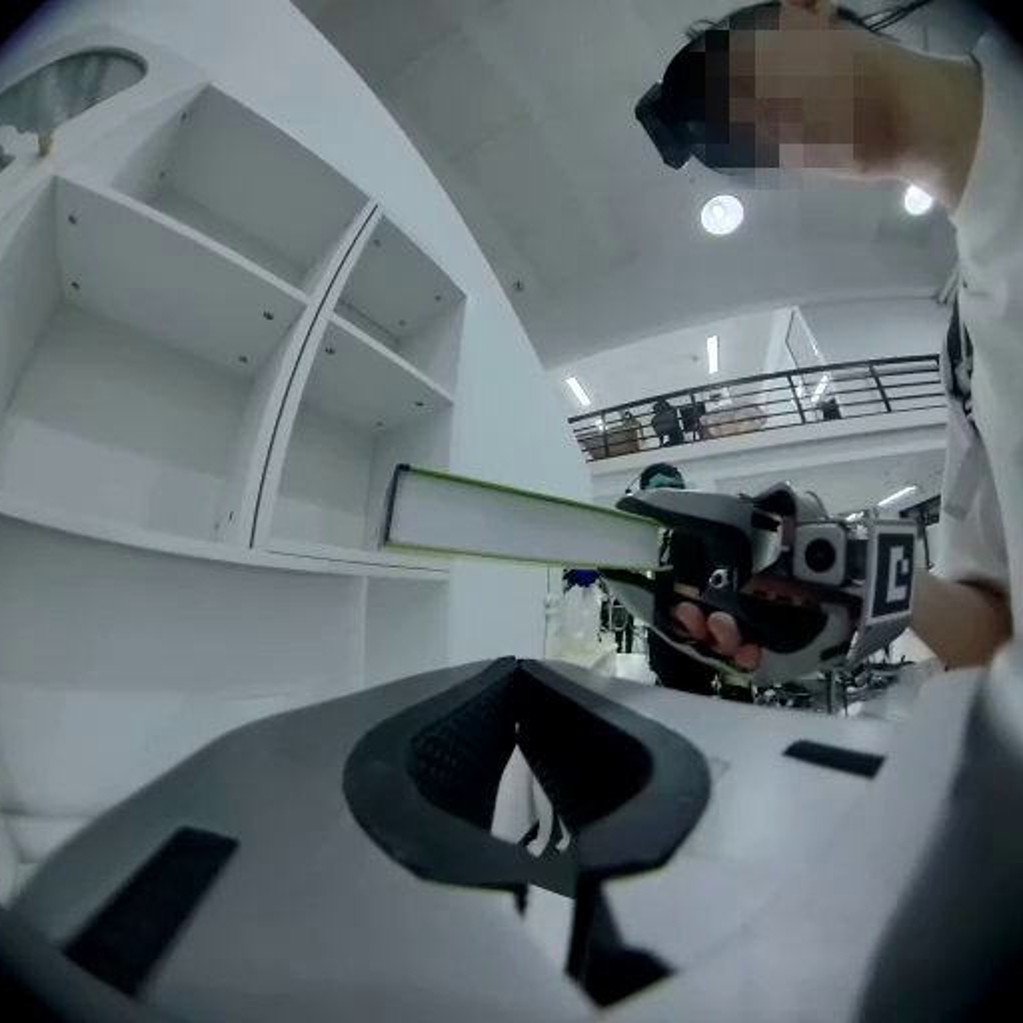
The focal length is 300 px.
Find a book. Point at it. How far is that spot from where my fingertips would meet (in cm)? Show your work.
Where the fingertips would meet: at (535, 649), depth ≈ 11.0 cm
Book: at (494, 526), depth ≈ 11.7 cm
Forward = object depth - fingertip depth = 11.7 - 11.0 = 0.7 cm
Right of the fingertips ≈ -1.6 cm
Down from the fingertips ≈ -4.7 cm
Total distance = sqrt(forward^2 + right^2 + down^2) = sqrt(0.7^2 + (-1.6)^2 + (-4.7)^2) = 5.0 cm
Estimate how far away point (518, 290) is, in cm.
434.1
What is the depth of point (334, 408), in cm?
52.2
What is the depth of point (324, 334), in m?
0.344
